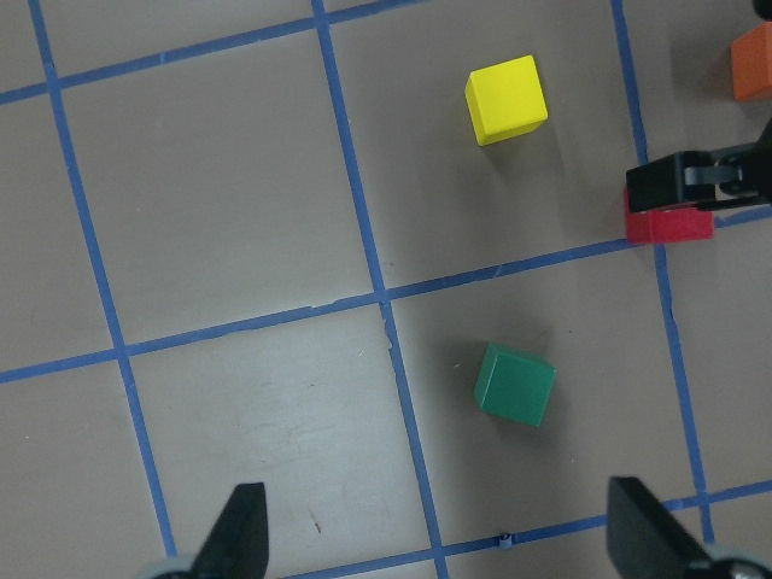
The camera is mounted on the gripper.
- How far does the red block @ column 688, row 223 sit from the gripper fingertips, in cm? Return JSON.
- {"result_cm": 36.3}
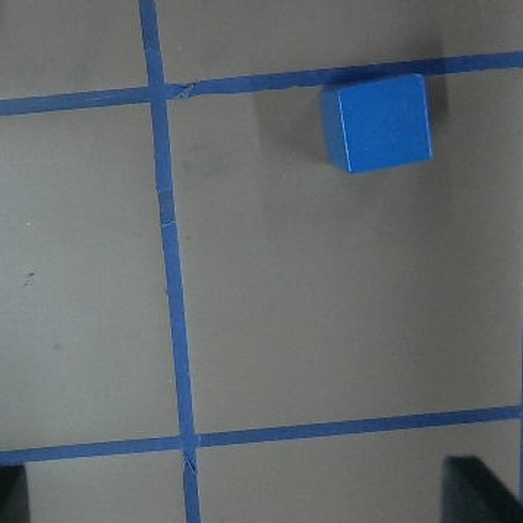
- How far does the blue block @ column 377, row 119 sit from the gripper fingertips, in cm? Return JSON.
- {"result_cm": 27.2}
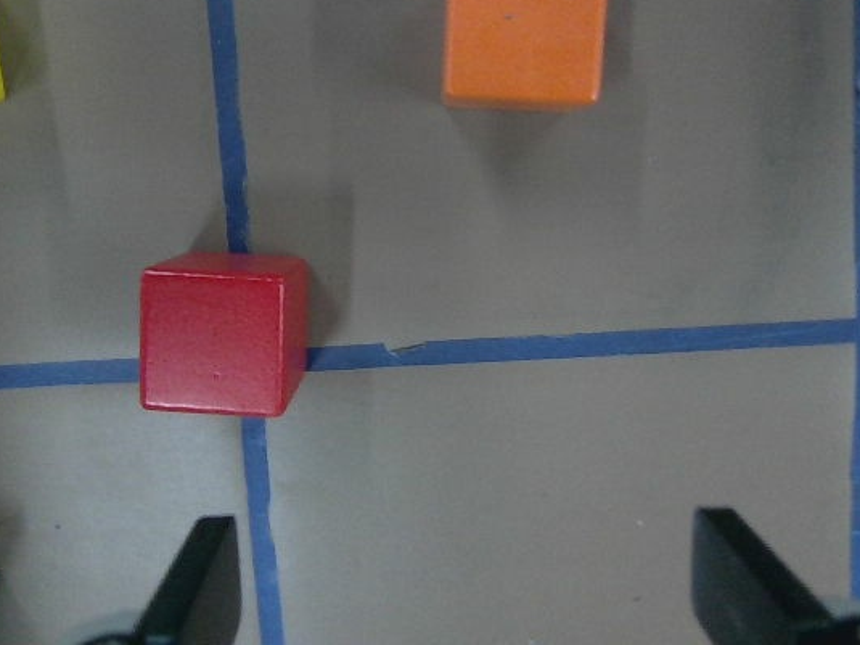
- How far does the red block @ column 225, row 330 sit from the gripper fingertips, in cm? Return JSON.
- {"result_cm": 12.0}
